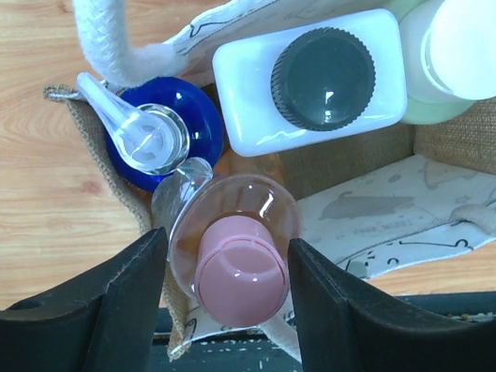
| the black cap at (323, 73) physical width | 3.5cm |
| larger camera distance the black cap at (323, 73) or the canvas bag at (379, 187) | the canvas bag |
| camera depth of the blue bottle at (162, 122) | 13.0cm |
